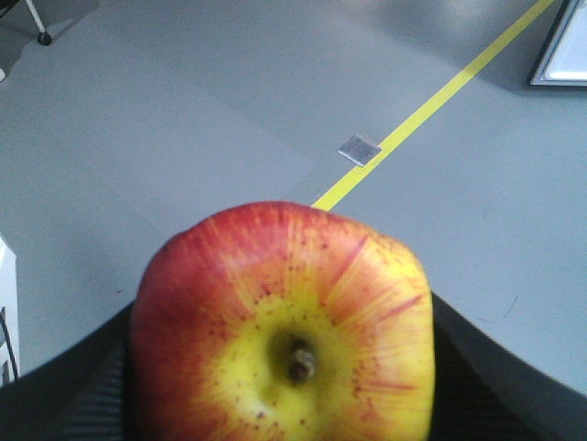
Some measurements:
Quick one: depth of the spot at pixel x=526, y=23 (feet)? Answer: 6.8
From where this photo was taken, how far away is the spot at pixel x=570, y=141 (feet)? Answer: 5.3
The spot at pixel x=115, y=110 closer than the spot at pixel x=242, y=401? Answer: no
Give the depth of the spot at pixel x=322, y=297 relative to the camera. [feet] Answer: 0.3
What's the camera depth reading for the spot at pixel x=198, y=194 (feet)? Answer: 5.0
What's the camera's distance to the spot at pixel x=396, y=354 (feet)? Answer: 0.3
